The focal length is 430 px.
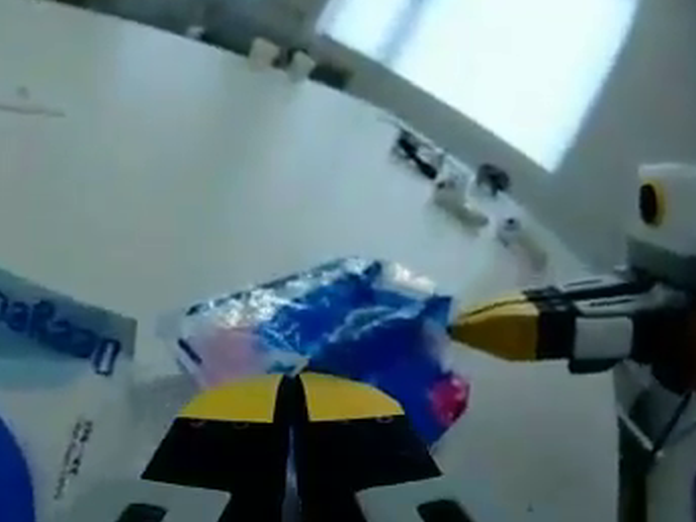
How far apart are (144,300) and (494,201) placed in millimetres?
1152

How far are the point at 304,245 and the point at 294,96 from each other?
26.99 inches

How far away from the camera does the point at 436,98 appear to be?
2205 millimetres

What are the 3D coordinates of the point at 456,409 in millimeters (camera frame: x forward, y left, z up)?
(197, -54, -73)

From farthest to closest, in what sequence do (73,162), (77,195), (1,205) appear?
(73,162)
(77,195)
(1,205)

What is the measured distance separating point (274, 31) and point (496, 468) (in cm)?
240.6

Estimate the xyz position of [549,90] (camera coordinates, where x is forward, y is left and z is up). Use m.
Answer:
(1.891, -1.058, 0.806)

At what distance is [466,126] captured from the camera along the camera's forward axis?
7.047 ft

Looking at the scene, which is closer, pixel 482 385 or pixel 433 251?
pixel 482 385

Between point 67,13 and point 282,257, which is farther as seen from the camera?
point 67,13

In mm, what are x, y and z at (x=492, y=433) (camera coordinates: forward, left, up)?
(281, -107, -126)

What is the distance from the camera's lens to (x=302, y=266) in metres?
0.330

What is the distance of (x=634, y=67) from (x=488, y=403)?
7.010 ft

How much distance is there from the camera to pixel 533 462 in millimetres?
274

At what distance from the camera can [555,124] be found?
1.911 metres

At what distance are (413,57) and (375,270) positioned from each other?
232.6 centimetres

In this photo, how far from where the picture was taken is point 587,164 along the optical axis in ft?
6.079

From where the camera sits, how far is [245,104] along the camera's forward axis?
65.4 centimetres

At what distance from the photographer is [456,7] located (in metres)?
2.052

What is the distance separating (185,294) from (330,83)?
253.6cm

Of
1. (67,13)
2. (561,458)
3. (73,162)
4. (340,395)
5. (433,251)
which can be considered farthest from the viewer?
(67,13)

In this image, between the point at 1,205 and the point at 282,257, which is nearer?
the point at 1,205

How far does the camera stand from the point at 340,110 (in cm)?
112.8
